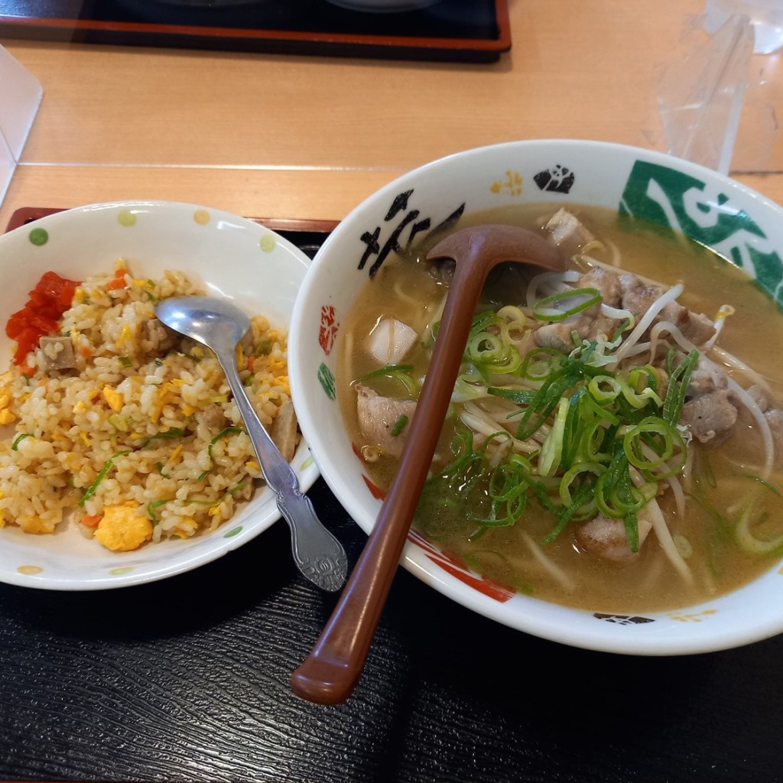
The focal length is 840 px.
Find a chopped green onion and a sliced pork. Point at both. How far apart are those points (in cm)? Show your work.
Chopped green onion: pixel (101, 477), depth: about 38.8 cm
Sliced pork: pixel (610, 538), depth: about 32.5 cm
Offset across the image: about 22.0 cm
Depth offset = 38.8 - 32.5 = 6.3 cm
Distance = sqrt(offset across the image^2 + depth offset^2) = sqrt(22.0^2 + 6.3^2) = 22.9 cm
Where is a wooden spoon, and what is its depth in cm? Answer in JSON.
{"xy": [417, 459], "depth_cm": 29.3}
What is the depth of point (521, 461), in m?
0.33
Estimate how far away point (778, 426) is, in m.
0.36
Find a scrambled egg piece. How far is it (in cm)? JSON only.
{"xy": [123, 527], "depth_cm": 37.1}
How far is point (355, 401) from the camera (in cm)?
35.4
